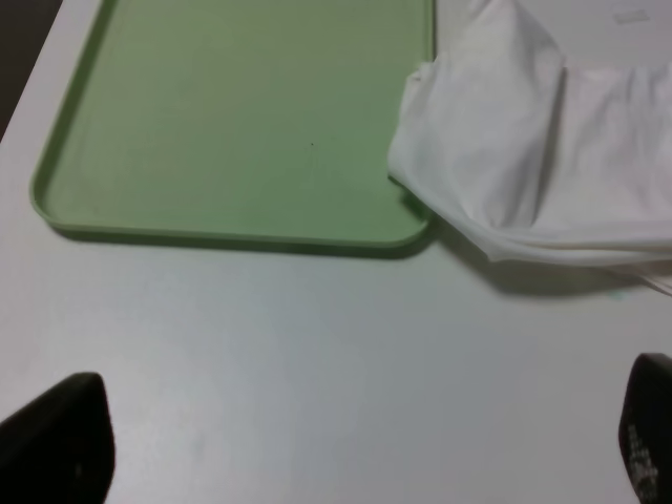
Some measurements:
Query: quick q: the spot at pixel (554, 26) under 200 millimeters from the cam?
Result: No.
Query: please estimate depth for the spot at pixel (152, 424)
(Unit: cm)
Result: Looks like 34.5 centimeters.
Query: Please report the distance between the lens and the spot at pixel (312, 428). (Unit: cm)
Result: Roughly 34.6 centimeters from the viewpoint.
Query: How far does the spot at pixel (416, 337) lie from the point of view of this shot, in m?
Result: Around 0.373 meters.
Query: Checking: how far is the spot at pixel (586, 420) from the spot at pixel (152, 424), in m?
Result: It comes to 0.232 meters.
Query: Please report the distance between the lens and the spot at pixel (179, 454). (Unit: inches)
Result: 13.3 inches.
